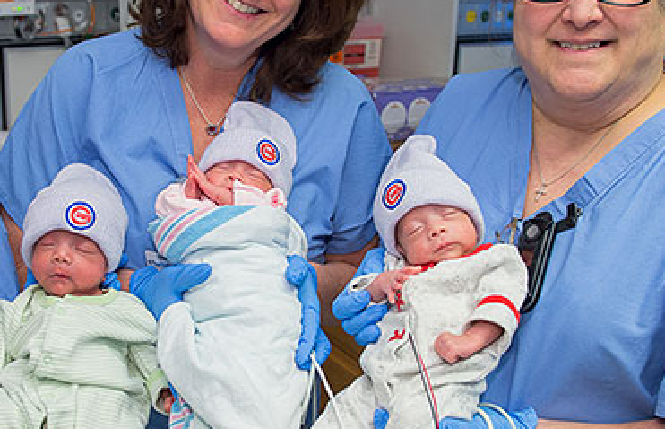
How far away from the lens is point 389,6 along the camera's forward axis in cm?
393

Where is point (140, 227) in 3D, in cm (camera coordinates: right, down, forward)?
(-32, 2, 152)

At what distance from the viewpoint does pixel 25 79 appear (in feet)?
10.8

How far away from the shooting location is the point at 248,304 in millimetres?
1308

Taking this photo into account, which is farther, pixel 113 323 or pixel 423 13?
pixel 423 13

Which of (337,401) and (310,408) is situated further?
(310,408)

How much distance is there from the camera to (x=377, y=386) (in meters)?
1.30

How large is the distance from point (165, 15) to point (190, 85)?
0.13 metres

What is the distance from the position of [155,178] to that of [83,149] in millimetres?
137

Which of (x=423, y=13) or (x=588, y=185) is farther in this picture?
(x=423, y=13)

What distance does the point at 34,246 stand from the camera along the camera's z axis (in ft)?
4.44

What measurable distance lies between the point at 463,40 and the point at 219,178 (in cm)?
258

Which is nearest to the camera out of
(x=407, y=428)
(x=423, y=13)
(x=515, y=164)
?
(x=407, y=428)

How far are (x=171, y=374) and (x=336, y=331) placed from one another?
5.37ft

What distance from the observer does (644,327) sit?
123 centimetres

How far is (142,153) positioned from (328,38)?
1.26 ft

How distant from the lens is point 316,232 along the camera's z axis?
1630 mm

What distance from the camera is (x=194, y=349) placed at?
4.15 ft

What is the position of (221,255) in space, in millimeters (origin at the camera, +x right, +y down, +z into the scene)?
(-161, 60, 1346)

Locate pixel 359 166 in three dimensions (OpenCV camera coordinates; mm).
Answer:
(46, -86, 1690)

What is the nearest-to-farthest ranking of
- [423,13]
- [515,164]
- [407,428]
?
[407,428], [515,164], [423,13]

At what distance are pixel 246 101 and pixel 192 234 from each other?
33 centimetres

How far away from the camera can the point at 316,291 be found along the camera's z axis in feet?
4.87
